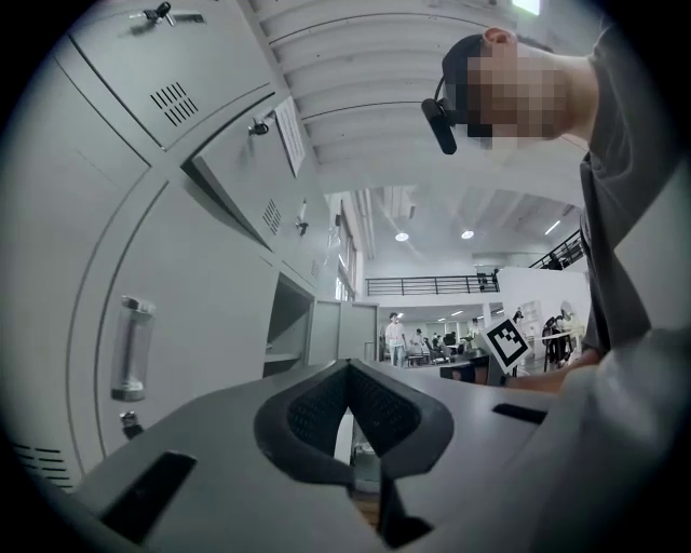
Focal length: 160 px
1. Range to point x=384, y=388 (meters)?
0.07 meters
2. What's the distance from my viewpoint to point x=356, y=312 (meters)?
0.62 meters
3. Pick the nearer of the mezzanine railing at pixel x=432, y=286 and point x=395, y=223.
point x=395, y=223
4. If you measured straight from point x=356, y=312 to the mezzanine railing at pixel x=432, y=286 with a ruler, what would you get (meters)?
6.35 meters
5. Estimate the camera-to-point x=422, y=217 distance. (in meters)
4.69 meters
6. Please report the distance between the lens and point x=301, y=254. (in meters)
0.51 meters
